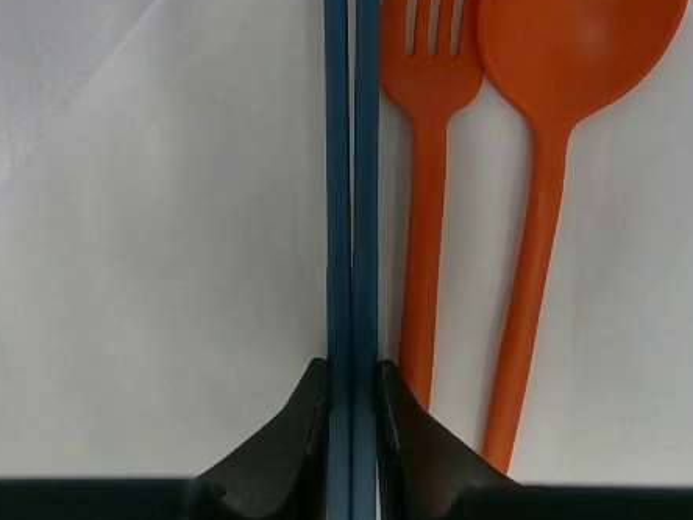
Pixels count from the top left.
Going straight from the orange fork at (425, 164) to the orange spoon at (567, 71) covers 3.4 cm.
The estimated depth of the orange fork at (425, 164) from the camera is 13.5 cm.
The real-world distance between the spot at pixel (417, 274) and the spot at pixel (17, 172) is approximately 9.2 cm.
